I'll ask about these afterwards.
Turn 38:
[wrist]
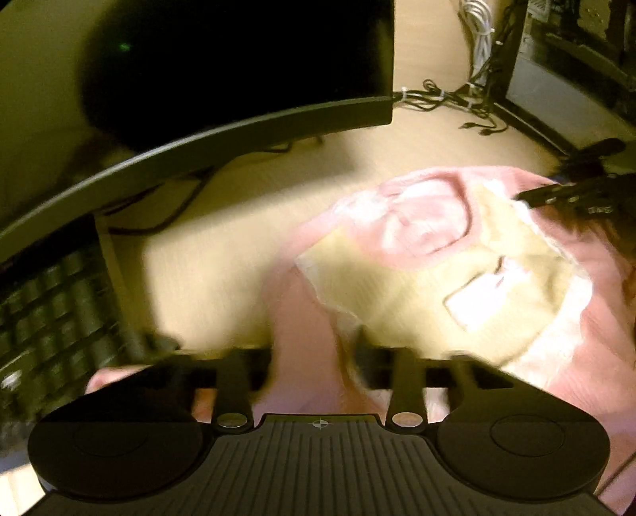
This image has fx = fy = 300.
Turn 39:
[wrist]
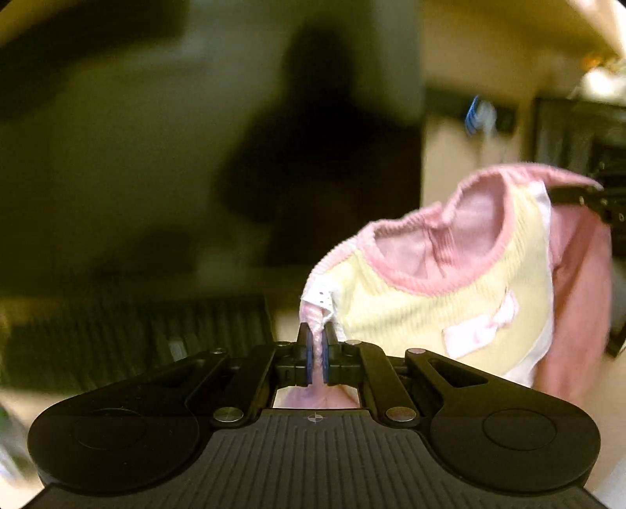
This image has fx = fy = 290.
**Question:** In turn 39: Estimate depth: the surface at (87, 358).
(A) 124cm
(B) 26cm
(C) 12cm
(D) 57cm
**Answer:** B

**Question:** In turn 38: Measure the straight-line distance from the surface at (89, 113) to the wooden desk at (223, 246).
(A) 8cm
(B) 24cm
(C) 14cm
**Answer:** C

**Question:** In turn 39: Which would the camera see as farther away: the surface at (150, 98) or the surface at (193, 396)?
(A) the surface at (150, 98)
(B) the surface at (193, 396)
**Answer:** A

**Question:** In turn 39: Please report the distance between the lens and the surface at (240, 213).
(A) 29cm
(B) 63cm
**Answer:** A

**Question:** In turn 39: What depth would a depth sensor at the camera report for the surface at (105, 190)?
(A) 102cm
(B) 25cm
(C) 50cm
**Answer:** B

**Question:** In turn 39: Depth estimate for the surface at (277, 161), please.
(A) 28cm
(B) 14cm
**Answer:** A

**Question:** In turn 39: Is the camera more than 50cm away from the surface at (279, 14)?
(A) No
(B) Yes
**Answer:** A

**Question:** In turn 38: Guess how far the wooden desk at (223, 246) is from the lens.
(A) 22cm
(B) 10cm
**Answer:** A

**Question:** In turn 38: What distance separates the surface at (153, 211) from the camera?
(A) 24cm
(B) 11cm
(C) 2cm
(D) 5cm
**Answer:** A

